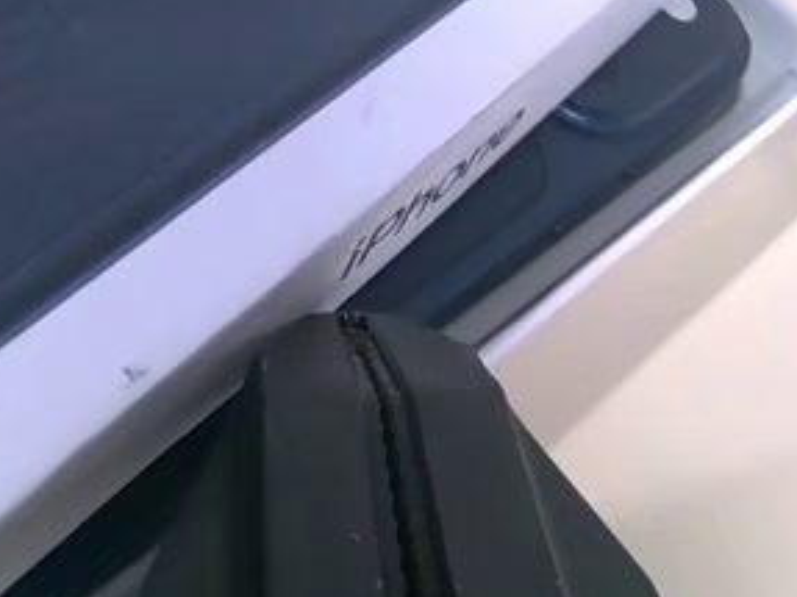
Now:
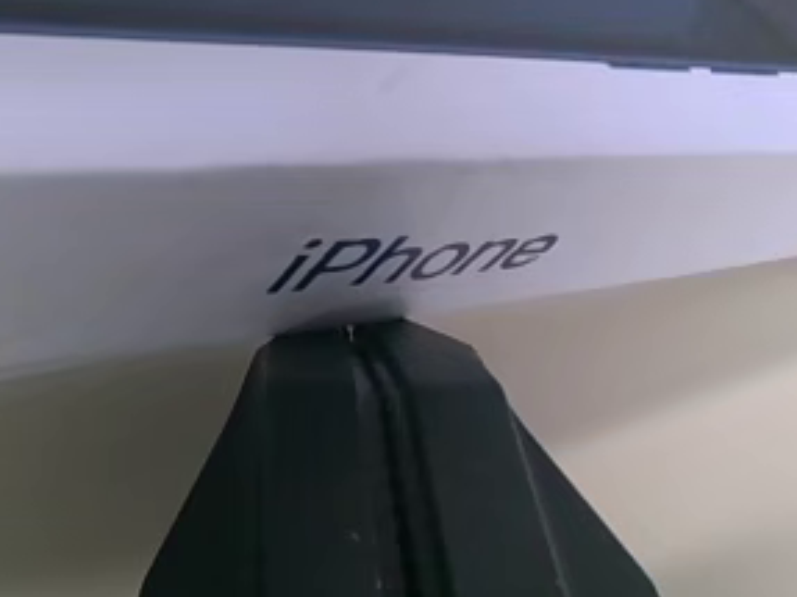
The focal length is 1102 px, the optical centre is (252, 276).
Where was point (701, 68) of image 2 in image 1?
moved
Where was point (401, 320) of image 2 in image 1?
on the gripper
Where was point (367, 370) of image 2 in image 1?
on the gripper
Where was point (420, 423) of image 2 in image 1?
on the gripper
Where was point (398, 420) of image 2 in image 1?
on the gripper
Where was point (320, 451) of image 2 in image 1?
on the gripper
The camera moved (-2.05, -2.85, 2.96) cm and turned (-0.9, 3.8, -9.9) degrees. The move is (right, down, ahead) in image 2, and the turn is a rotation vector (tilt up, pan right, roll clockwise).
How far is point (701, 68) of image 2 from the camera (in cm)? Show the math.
Same point in image 1: it moved, so can't triangulate
Estimated depth ≈ 9.6 cm
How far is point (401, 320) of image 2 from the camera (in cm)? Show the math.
Same point in image 1: it moves with the camera, so can't triangulate
Estimated depth ≈ 9.2 cm
